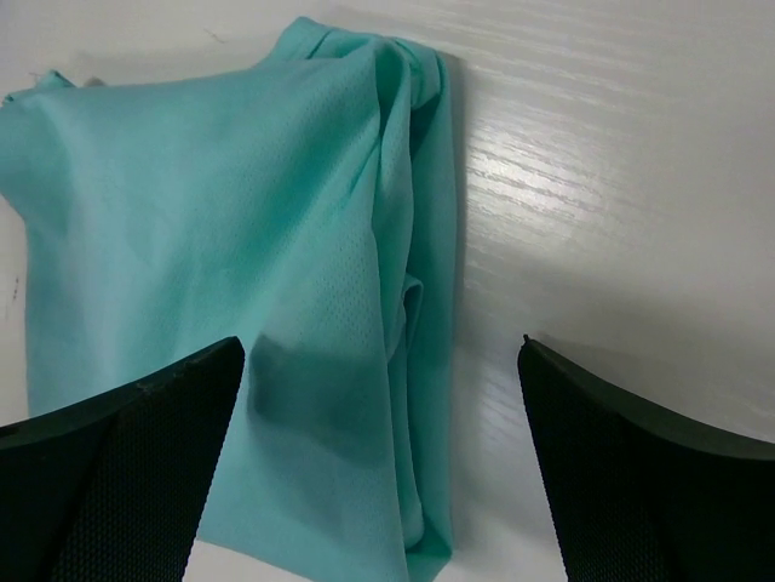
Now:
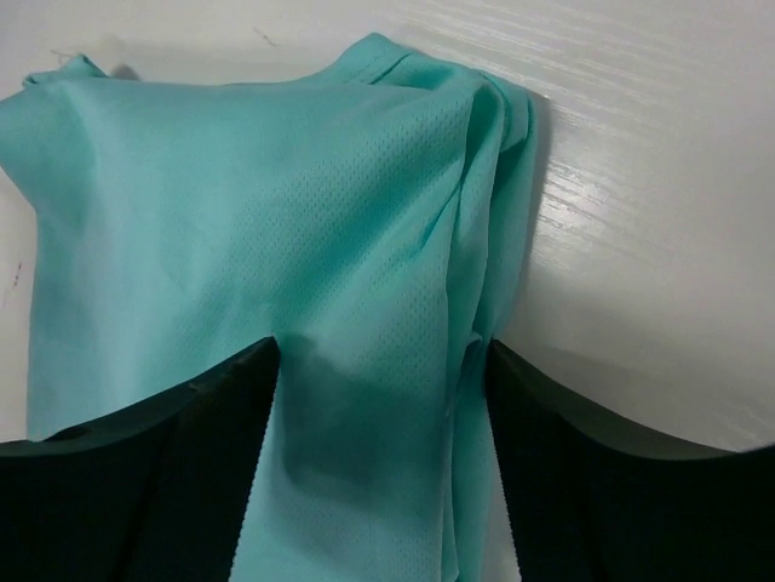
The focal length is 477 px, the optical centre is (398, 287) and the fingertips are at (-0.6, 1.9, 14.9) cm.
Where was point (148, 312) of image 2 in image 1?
[124, 291]
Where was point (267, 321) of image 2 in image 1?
[226, 286]
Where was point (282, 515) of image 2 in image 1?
[258, 447]
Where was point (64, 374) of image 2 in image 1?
[59, 367]
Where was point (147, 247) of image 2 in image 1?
[118, 232]
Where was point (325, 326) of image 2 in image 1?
[277, 280]
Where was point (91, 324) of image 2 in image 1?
[79, 317]
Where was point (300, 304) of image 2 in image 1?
[255, 265]
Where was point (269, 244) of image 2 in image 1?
[218, 212]
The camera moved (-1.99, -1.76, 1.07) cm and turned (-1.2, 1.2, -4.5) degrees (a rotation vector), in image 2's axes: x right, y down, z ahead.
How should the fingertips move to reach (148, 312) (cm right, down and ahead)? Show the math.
Match in image 1: (124, 291)
Lens distortion: small
With the camera's turn undone = (124, 291) rotated by (1.2, -1.2, 4.5) degrees = (111, 259)
Shift in y = 259 - 312 = -53 px
Pixels from centre = 259 - 287 = -28 px
Depth = (focal length * move down - pixels from centre * move ahead) / shift = (477 * (-1.76) - (-28) * 1.07) / (-53) = (-839.52 - (-29.96)) / (-53) = -809.56 / (-53) = 15.3 cm
Right of the camera = (x - centre x) * depth / focal length = (148 - 398) * 15.3 / 477 = -8.0 cm
Down from the camera = (y - centre y) * depth / focal length = (312 - 287) * 15.3 / 477 = 0.8 cm
Offset = (right, down, depth) - fingertips = (-8.0, 0.8, 15.3) - (-0.6, 1.9, 14.9) = (-7.4, -1.1, 0.4) cm
Between the fingers? no
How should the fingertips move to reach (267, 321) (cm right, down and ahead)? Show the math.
Match in image 1: (226, 286)
Lens distortion: small
With the camera's turn undone = (226, 286) rotated by (1.2, -1.2, 4.5) degrees = (216, 262)
Shift in y = 262 - 321 = -59 px
Pixels from centre = 262 - 287 = -25 px
Depth = (focal length * move down - pixels from centre * move ahead) / shift = (477 * (-1.76) - (-25) * 1.07) / (-59) = (-839.52 - (-26.75)) / (-59) = -812.77 / (-59) = 13.8 cm
Right of the camera = (x - centre x) * depth / focal length = (267 - 398) * 13.8 / 477 = -3.8 cm
Down from the camera = (y - centre y) * depth / focal length = (321 - 287) * 13.8 / 477 = 1.0 cm
Offset = (right, down, depth) - fingertips = (-3.8, 1.0, 13.8) - (-0.6, 1.9, 14.9) = (-3.2, -0.9, -1.1) cm
Between the fingers? maybe
